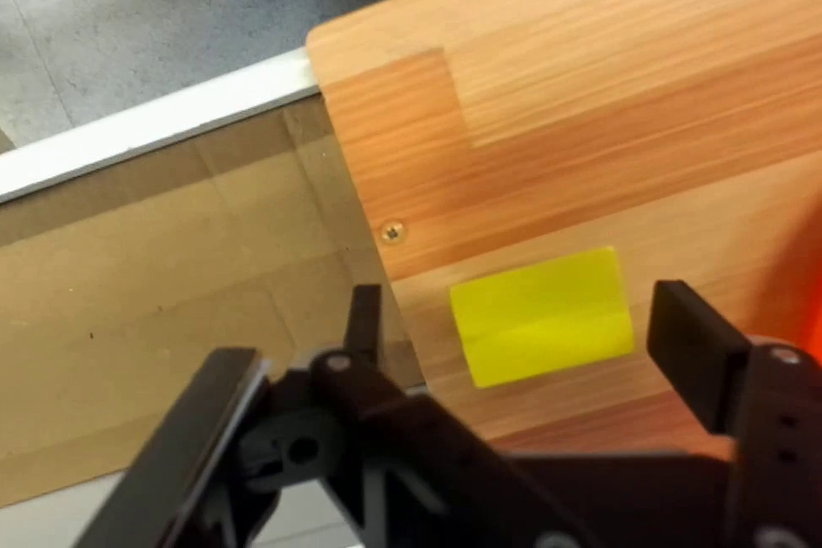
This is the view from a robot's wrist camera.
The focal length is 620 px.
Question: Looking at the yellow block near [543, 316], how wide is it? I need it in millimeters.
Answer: Approximately 36 millimeters.

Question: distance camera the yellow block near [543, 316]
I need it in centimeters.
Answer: Approximately 19.3 centimeters.

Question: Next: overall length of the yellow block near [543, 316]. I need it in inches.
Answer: Approximately 2.1 inches.

